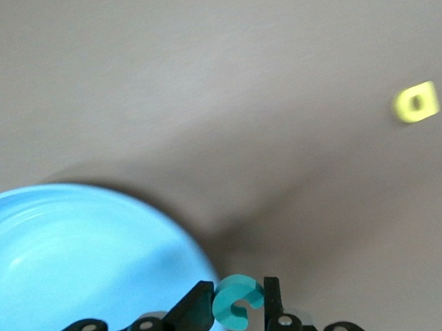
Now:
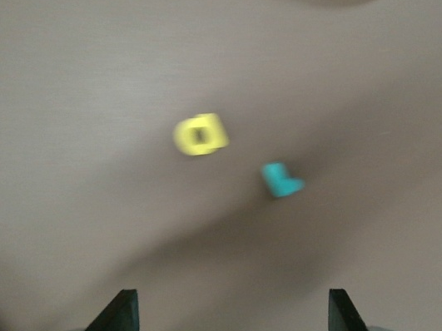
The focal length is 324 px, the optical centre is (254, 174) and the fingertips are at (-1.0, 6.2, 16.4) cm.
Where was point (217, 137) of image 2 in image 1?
[430, 104]
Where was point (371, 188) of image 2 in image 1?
out of view
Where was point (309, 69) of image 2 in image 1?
out of view
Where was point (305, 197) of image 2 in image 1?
out of view
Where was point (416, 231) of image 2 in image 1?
out of view
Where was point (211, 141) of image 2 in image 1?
[425, 108]
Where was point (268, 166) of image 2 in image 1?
out of view
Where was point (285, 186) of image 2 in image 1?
out of view
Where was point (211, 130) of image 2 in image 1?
[425, 98]
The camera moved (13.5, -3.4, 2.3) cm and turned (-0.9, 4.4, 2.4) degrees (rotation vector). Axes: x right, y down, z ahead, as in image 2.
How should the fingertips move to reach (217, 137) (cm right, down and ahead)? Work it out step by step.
In image 1: (430, 104)
Lens distortion: small
Corrected for the turn = (430, 104) rotated by (0.9, -4.4, -2.4) degrees = (397, 95)
Parallax in x = 397 - 217 = 180 px
Pixels from centre = 397 - 254 = 143 px
Depth = (focal length · move right - pixels from centre · move ahead) / parallax = (324 · 13.5 - 143 · 2.3) / 180 = (4374 - 328.9) / 180 = 4045.1 / 180 = 22.5 cm
Right of the camera = (x - centre x) · depth / focal length = (217 - 254) · 22.5 / 324 = -2.6 cm
Down from the camera = (y - centre y) · depth / focal length = (137 - 174) · 22.5 / 324 = -2.6 cm
Offset = (right, down, depth) - fingertips = (-2.6, -2.6, 22.5) - (-1.0, 6.2, 16.4) = (-1.6, -8.8, 6.1) cm
If I closed now, would that point be between the fingertips? no
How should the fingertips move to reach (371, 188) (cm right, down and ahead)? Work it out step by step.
In image 1: out of view, so can't triangulate
Depth ≈ 25.3 cm
Right of the camera = (x - centre x) · depth / focal length = (371 - 254) · 25.3 / 324 = 9.1 cm
Down from the camera = (y - centre y) · depth / focal length = (188 - 174) · 25.3 / 324 = 1.1 cm
Offset = (right, down, depth) - fingertips = (9.1, 1.1, 25.3) - (-1.0, 6.2, 16.4) = (10.1, -5.1, 8.9) cm
If I closed now, would that point be between the fingertips? no
